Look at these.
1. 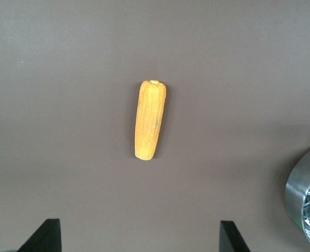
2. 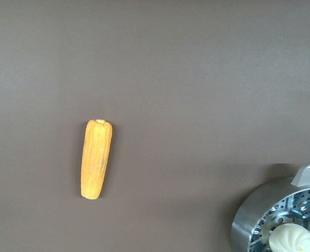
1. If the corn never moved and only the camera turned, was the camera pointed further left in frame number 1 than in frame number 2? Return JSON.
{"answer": "yes"}
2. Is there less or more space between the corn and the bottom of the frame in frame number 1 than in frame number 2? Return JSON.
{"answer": "more"}
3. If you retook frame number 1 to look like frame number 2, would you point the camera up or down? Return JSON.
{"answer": "up"}
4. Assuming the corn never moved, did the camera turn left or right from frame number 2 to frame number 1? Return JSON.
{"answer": "left"}
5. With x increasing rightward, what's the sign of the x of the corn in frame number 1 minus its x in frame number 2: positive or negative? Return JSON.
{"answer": "positive"}
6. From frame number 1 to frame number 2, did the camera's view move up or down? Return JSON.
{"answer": "up"}
